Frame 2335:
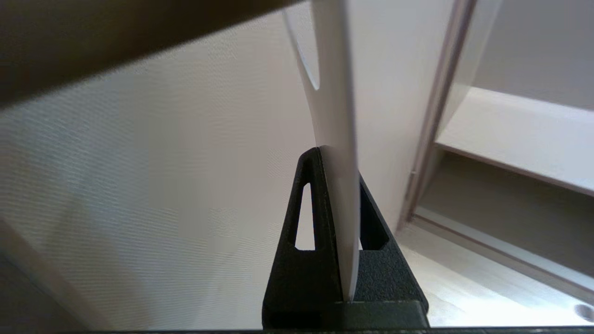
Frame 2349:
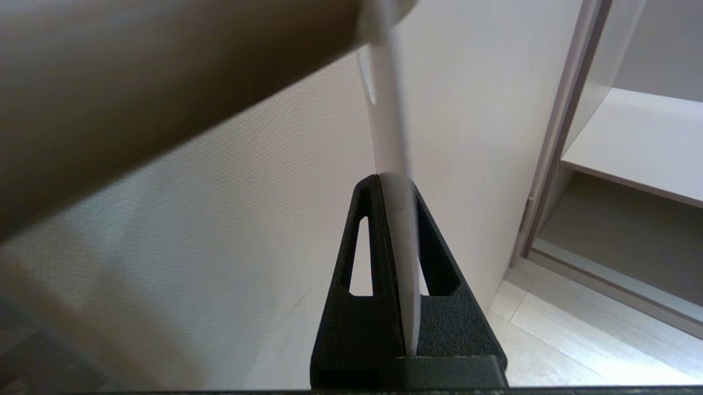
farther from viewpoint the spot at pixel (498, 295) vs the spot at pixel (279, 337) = spot at pixel (498, 295)
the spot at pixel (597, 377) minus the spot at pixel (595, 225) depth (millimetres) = -245
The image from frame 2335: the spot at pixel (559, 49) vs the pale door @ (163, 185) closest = pale door @ (163, 185)
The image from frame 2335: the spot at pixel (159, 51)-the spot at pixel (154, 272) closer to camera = spot at pixel (159, 51)
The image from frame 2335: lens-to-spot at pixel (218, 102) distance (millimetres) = 180
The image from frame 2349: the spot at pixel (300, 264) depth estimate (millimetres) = 233
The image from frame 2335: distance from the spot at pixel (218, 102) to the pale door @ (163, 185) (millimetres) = 58
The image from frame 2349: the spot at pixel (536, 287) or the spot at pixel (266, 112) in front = spot at pixel (266, 112)
